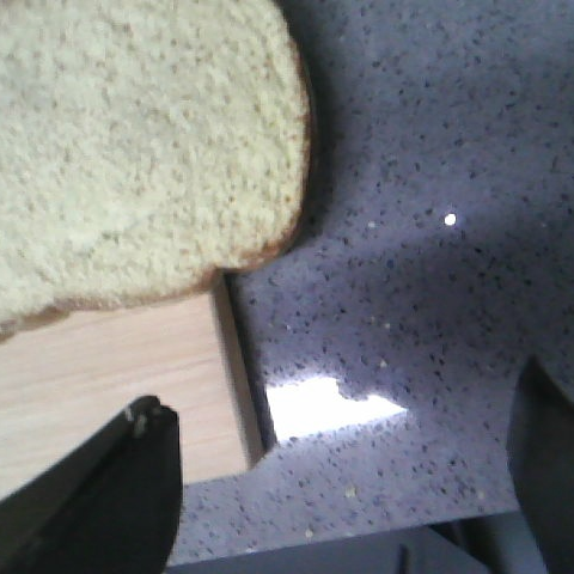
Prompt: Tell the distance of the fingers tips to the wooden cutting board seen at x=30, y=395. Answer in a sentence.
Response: The distance separating the wooden cutting board seen at x=30, y=395 from the fingertips is 16.0 cm.

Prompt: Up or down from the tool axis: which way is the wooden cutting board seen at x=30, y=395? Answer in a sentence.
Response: In the gripper frame, pointing straight at the wooden cutting board seen at x=30, y=395 requires the gripper to move down.

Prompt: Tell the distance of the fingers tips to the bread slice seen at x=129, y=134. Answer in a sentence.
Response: The distance separating the bread slice seen at x=129, y=134 from the fingertips is 13.3 cm.

